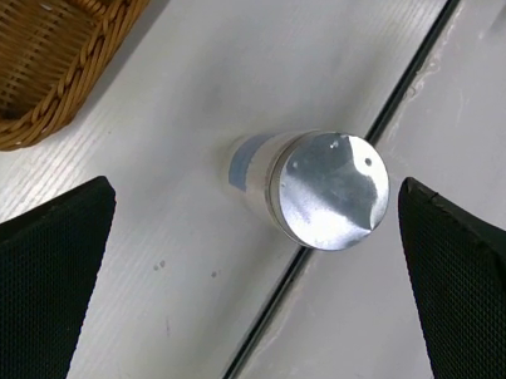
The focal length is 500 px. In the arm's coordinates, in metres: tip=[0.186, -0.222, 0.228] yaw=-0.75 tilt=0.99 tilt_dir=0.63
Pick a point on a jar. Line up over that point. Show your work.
Jar: pixel (329, 191)
Spot straight below the gripper: (180, 173)
Gap right in the picture ≈ 0.055 m
Gap up in the picture ≈ -0.005 m
Picture right, in the arm's axes = (cos(yaw), sin(yaw)) = (cos(-0.75), sin(-0.75)) = (0.732, -0.682)
Picture up, in the arm's axes = (-sin(yaw), cos(yaw)) = (0.682, 0.732)
Move = gap right · picture right + gap up · picture up = 0.055 · (0.732, -0.682) + (-0.005) · (0.682, 0.732) = (0.037, -0.041) m
New position = tip + move = (0.186, -0.222) + (0.037, -0.041) = (0.223, -0.263) m
Distance to move = √(0.037² + (-0.041)²) = 0.055 m
Already lined up (within 0.02 m)? 0.055 ≥ 0.02, so no
